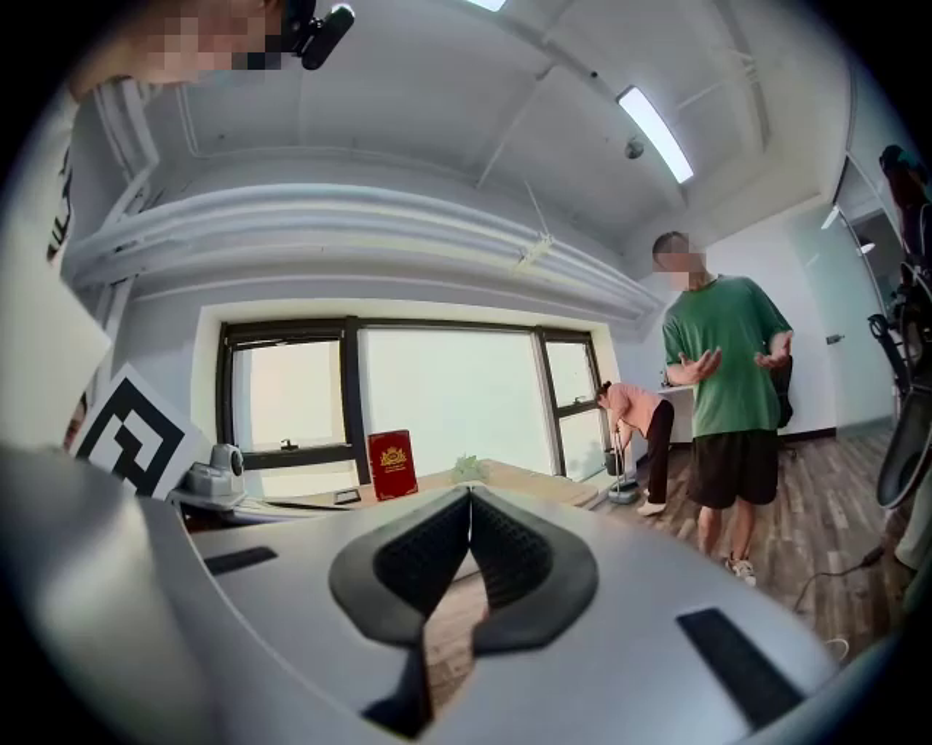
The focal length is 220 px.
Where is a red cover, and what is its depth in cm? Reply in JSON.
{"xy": [391, 464], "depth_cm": 83.8}
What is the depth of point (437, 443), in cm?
157.2
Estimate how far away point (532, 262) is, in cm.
145.4
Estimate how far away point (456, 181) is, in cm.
160.8
